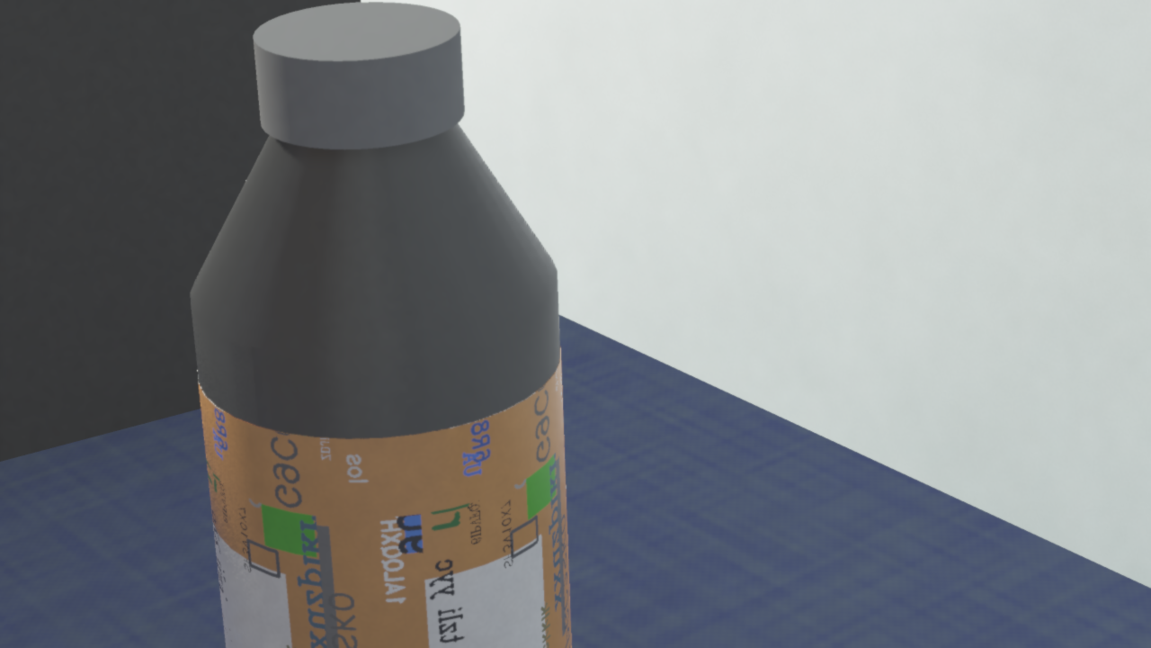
[INFO] the spot at <177, 307> depth (from camera): 20 inches.
[INFO] closest between the spot at <465, 148> and the spot at <57, 397>: The spot at <465, 148>.
[INFO] depth reading for the bottle seen at <379, 359>: 13 inches.
